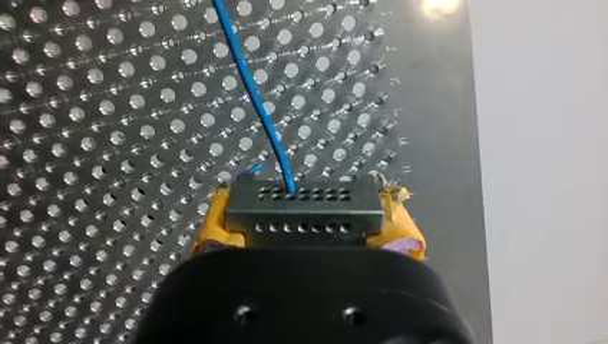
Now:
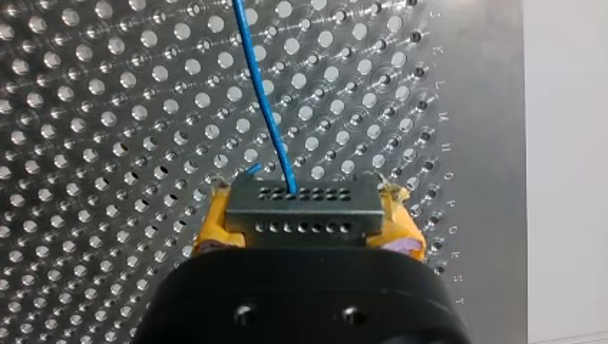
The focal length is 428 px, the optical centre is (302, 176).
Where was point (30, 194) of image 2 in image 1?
[12, 215]
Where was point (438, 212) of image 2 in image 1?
hidden
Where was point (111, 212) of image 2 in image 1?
[90, 233]
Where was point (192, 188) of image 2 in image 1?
[168, 209]
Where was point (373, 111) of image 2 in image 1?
[338, 135]
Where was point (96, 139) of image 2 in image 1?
[76, 163]
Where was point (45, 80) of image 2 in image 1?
[27, 108]
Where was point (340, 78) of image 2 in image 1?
[307, 105]
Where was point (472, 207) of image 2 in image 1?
[433, 224]
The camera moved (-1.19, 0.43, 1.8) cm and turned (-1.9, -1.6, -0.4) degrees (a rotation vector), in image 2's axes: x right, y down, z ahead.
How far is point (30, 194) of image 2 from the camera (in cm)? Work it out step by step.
In image 1: (12, 215)
Lens distortion: small
With the camera's turn undone = (12, 215) rotated by (1.9, 1.6, 0.4) degrees = (30, 198)
Parallax in y = 198 - 194 = 4 px, too small to triangulate
Estimated depth ~ 28.8 cm
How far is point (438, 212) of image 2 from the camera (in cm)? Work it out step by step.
In image 1: hidden, so can't triangulate
Estimated depth ~ 29.2 cm
